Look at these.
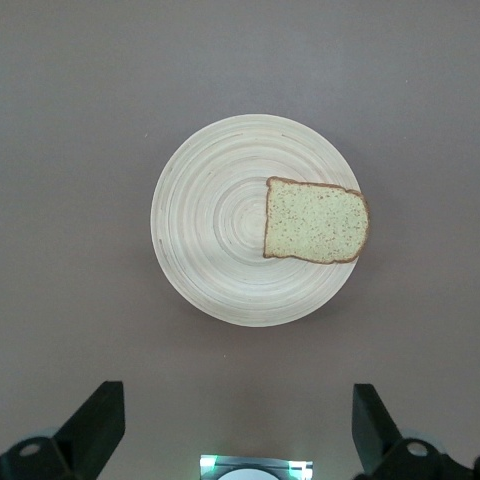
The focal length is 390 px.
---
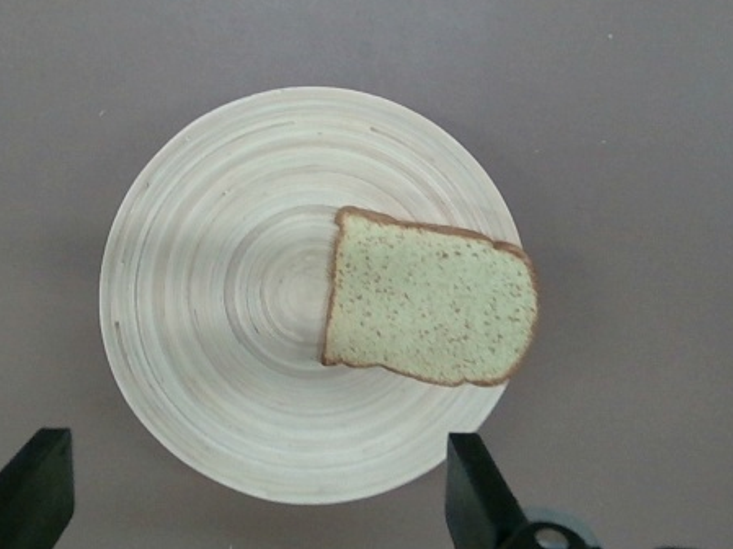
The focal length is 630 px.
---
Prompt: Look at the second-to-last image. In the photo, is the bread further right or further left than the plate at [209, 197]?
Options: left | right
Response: right

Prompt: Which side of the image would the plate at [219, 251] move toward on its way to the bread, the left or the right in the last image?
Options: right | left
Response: right

